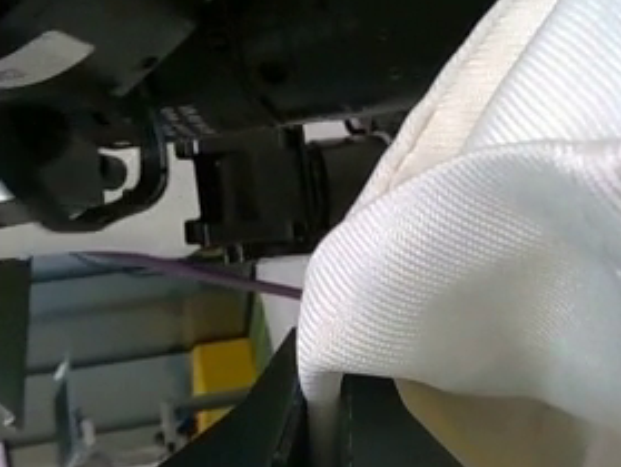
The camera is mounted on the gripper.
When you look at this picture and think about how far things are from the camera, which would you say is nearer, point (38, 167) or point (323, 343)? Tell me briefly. Point (323, 343), it seems.
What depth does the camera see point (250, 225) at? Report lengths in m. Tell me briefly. It's about 0.486 m away.
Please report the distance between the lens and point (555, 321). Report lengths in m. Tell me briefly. 0.111 m, roughly.
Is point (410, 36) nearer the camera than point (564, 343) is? nope
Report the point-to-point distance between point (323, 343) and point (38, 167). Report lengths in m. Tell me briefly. Best guess: 0.120 m.
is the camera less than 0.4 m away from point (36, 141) yep
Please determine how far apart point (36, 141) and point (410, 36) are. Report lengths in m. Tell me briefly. About 0.094 m, straight-line.
